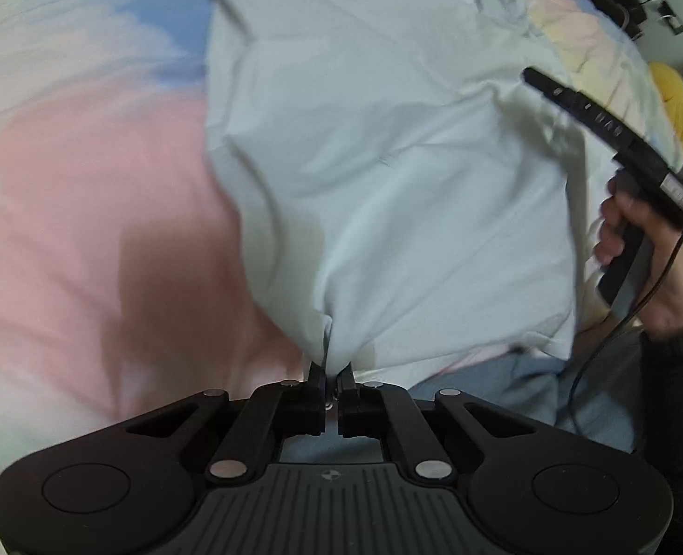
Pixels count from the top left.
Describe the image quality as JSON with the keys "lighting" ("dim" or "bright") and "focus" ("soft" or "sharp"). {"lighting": "dim", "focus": "soft"}
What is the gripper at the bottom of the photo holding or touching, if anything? A piece of white fabric
Given point 207,150 and point 604,263, return the one farther from the camera. Point 604,263
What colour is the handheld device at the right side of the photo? Black
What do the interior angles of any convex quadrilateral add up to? The interior angles of any convex quadrilateral add up to 360 degrees.
